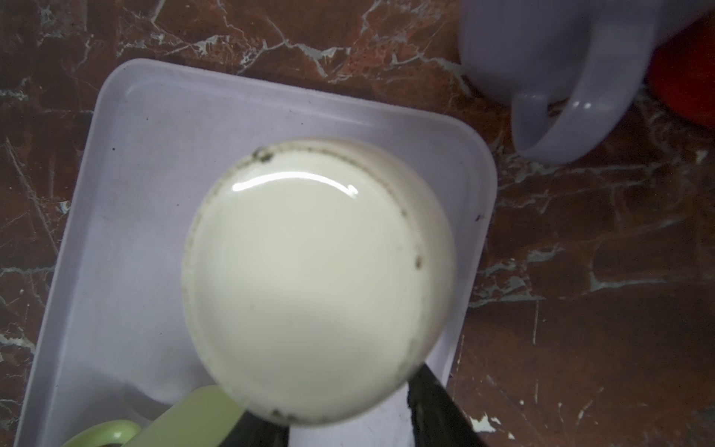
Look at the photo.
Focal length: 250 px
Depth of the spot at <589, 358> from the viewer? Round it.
0.13 meters.

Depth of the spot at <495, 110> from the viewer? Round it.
0.14 meters.

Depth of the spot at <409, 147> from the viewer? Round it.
0.15 meters.

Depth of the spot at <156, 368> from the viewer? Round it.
0.18 meters.

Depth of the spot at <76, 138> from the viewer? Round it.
0.20 meters.

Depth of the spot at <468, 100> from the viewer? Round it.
0.14 meters.

